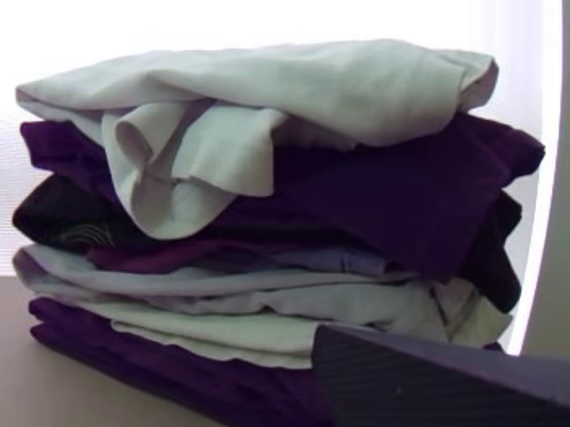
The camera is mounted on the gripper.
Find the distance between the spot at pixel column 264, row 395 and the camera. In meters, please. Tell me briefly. Roughly 0.298m from the viewpoint.
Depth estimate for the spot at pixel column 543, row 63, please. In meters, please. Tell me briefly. Depth: 0.731m.
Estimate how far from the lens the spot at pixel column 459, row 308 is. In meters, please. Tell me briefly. Looks like 0.283m.
